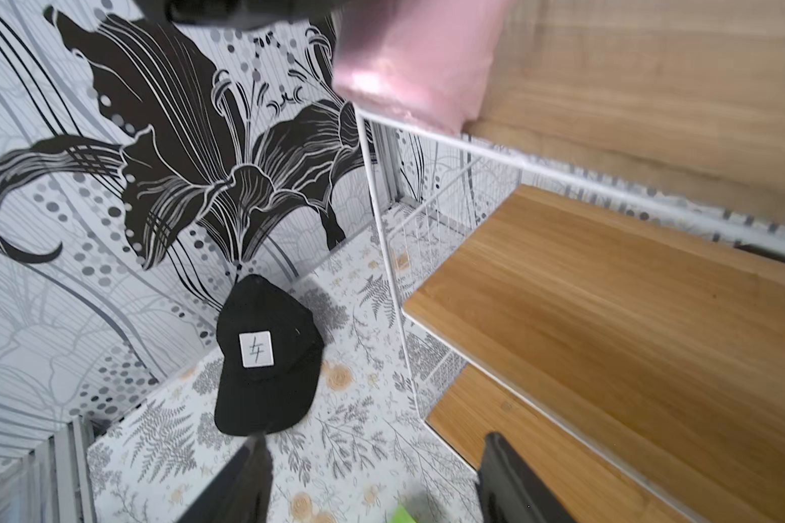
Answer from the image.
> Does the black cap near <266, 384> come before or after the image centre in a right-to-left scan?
After
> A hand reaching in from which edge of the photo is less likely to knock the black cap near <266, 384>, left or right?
Right
